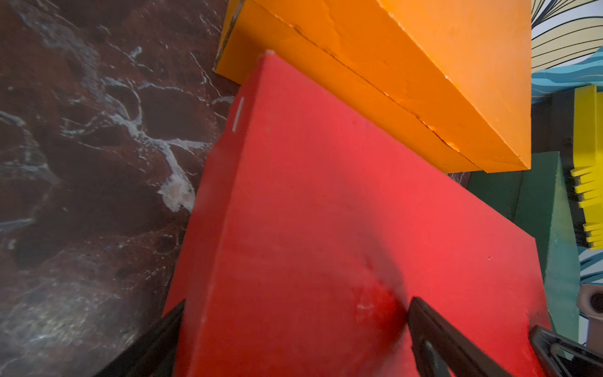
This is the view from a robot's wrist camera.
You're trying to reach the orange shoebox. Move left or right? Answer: right
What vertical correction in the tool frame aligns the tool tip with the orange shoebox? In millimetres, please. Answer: up: 93
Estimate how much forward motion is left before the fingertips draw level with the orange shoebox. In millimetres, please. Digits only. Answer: 78
